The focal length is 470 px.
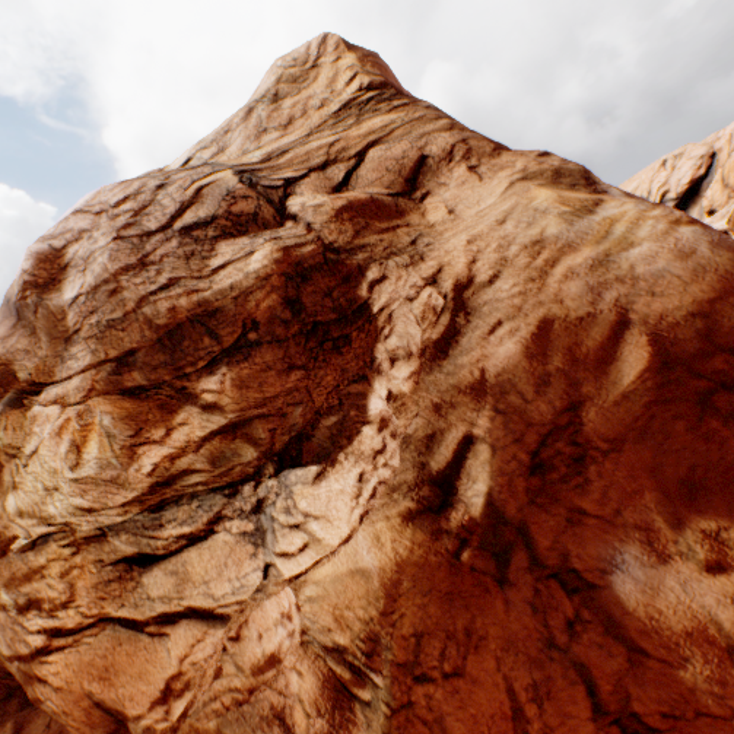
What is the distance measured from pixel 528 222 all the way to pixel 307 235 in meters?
5.32

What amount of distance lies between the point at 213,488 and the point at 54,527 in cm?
403

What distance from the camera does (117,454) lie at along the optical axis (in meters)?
11.2

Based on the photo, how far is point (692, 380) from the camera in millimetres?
8422

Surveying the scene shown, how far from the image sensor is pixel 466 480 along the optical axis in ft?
29.5

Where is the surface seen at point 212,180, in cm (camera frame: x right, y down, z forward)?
(-462, -549, 1423)

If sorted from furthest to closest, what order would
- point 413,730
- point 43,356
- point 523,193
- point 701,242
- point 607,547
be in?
1. point 43,356
2. point 523,193
3. point 701,242
4. point 607,547
5. point 413,730

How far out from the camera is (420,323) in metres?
10.2

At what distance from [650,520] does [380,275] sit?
7.50 m

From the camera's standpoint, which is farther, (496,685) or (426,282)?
(426,282)

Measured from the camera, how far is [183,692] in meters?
8.64

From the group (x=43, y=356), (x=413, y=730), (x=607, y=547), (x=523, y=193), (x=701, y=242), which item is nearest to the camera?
(x=413, y=730)

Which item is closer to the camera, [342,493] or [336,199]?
[342,493]

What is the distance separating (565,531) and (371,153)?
39.8 feet

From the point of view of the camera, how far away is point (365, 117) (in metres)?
17.1

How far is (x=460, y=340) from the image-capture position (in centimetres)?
977

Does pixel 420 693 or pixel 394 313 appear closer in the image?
pixel 420 693

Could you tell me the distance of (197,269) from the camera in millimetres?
12188

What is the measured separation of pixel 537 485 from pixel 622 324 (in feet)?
10.9

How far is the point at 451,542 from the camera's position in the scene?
8450mm

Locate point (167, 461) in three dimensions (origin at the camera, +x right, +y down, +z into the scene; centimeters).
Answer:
(-478, 228, 1081)

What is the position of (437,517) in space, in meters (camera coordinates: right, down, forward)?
(1.32, 2.87, 8.71)

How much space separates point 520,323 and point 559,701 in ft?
22.1
